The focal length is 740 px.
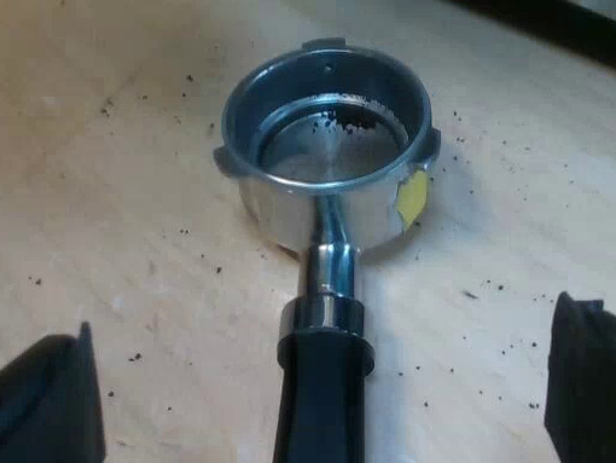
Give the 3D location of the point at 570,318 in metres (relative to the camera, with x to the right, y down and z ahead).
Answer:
(0.036, 0.012, 0.103)

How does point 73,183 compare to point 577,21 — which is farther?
point 577,21

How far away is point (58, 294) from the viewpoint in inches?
8.91

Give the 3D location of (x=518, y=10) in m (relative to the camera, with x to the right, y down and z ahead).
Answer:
(0.083, -0.087, 0.291)

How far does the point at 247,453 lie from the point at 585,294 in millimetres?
110

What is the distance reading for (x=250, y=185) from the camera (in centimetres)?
20.3

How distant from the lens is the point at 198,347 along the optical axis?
0.707 feet

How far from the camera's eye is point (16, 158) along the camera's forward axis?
0.258 meters

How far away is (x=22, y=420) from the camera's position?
7.6 cm

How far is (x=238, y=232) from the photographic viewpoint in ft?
0.781

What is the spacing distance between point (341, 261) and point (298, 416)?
0.049 metres

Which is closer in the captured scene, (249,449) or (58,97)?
(249,449)

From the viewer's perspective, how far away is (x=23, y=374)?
8.2cm

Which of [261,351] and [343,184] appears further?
[261,351]

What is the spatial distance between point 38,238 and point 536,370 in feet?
0.519

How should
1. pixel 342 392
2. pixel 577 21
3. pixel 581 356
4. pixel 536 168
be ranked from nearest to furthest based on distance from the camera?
pixel 581 356, pixel 342 392, pixel 536 168, pixel 577 21

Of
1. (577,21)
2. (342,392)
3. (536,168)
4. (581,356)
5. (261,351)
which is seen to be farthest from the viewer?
(577,21)

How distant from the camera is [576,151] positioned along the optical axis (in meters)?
0.254

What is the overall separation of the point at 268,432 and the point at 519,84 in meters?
0.157

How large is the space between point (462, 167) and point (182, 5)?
0.134m

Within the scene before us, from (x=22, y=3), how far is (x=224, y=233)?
147 mm

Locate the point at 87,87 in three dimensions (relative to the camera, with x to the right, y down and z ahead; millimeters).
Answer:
(-82, -54, 276)

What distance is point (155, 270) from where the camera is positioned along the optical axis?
230mm
